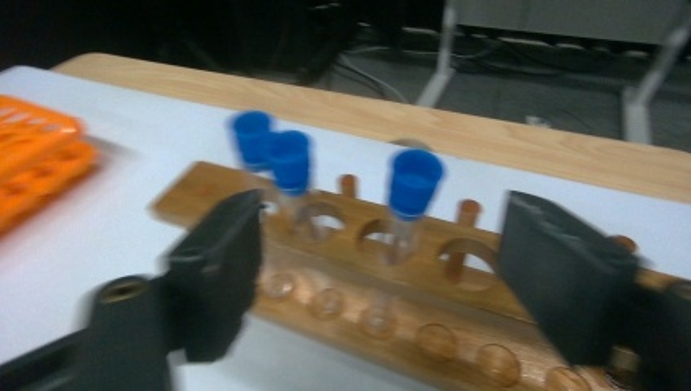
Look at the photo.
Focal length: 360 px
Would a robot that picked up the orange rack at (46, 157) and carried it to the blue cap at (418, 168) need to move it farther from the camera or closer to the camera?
closer

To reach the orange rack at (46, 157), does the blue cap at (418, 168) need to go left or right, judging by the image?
left

